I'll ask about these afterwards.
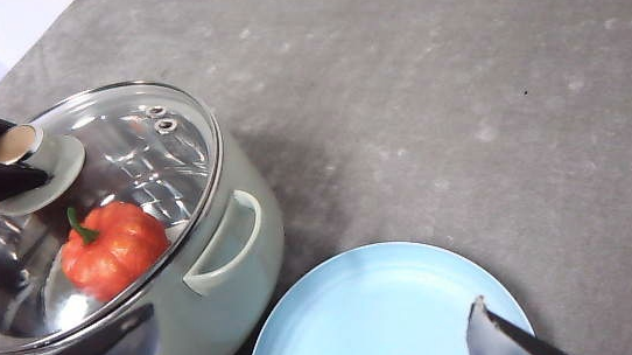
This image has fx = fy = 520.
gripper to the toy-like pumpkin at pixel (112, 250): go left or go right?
Left.
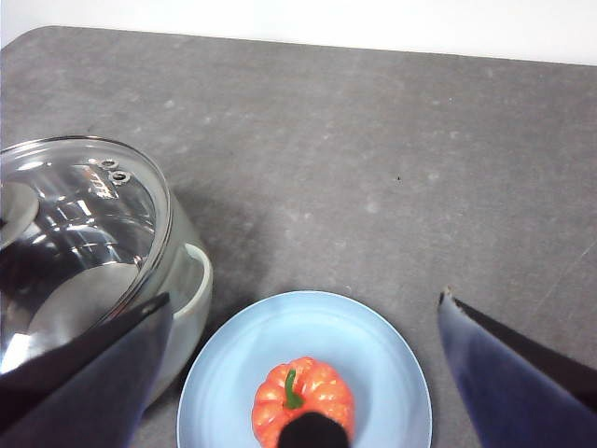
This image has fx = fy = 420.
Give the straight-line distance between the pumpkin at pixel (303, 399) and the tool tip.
20.1 centimetres.
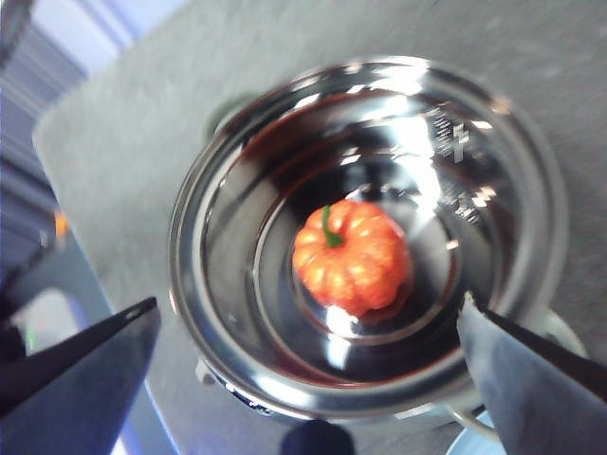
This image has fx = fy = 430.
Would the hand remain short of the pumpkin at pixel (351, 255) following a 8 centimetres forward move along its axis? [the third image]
Yes.
